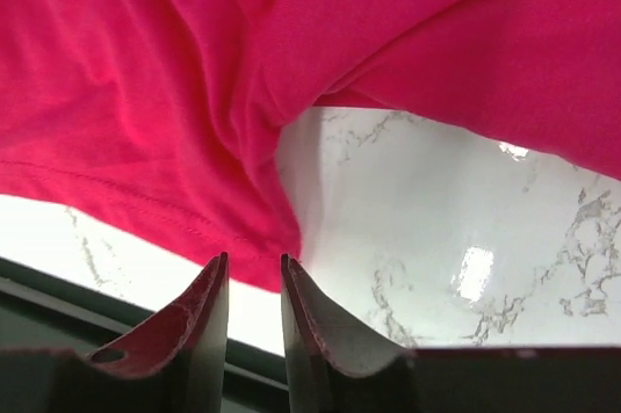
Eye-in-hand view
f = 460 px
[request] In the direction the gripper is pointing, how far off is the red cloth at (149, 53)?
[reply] About 6.2 cm
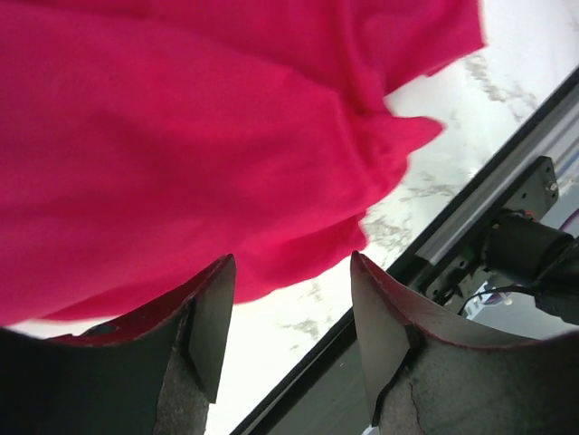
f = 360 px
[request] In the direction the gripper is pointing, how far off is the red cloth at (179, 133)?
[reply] About 7.8 cm
